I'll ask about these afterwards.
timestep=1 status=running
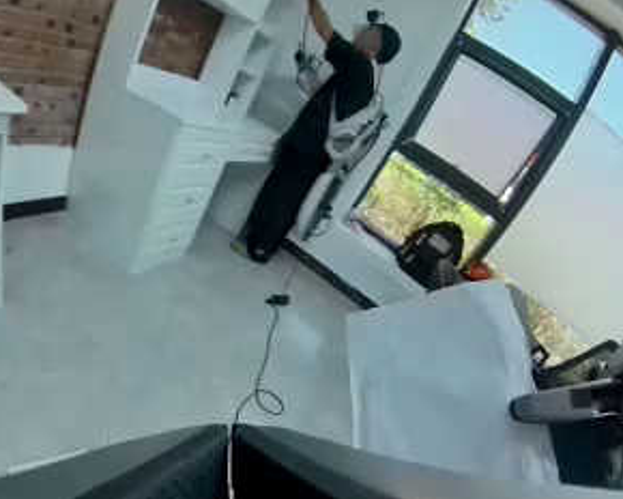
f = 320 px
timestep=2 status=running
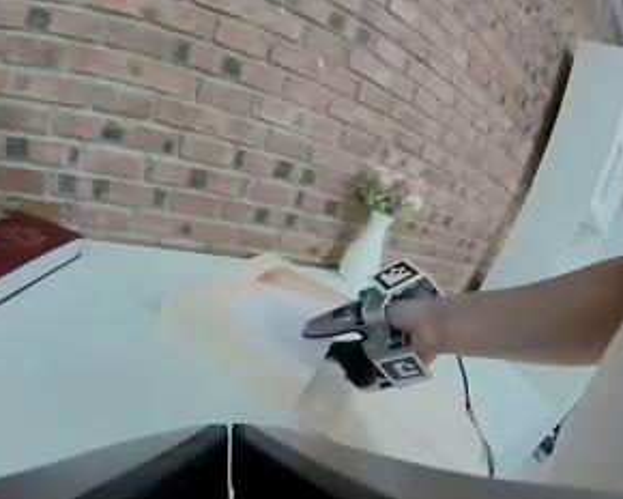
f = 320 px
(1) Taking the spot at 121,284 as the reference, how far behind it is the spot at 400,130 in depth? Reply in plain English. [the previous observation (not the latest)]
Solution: The spot at 400,130 is farther by 0.74 m.
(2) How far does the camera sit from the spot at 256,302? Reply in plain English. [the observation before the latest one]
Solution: About 1.78 m.
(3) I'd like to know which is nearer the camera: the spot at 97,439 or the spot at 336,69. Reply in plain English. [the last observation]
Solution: The spot at 97,439.
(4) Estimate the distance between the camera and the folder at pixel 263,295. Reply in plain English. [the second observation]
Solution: 0.66 m from the camera.
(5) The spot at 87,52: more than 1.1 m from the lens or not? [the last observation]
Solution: No
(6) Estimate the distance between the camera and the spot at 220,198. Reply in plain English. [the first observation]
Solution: Maybe 2.17 m.
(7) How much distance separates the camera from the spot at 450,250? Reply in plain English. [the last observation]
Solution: The depth is 1.35 m.
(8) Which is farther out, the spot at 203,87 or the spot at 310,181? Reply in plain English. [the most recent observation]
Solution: It would be the spot at 310,181.
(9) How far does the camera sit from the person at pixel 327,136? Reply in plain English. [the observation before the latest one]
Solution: 1.72 m.
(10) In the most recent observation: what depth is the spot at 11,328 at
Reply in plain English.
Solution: Its depth is about 0.31 m.
